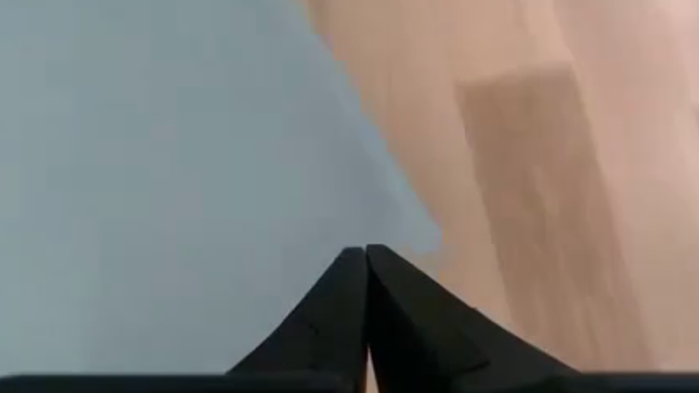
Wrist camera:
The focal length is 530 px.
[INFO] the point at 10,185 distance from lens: 16 centimeters
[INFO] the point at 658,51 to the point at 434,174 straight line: 10 centimeters
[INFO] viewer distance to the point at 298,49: 18 centimeters
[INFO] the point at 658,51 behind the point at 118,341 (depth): 4 centimeters
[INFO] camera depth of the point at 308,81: 18 centimeters
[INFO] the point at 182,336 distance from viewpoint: 16 centimeters
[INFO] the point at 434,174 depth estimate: 18 centimeters
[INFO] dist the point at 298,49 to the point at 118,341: 11 centimeters
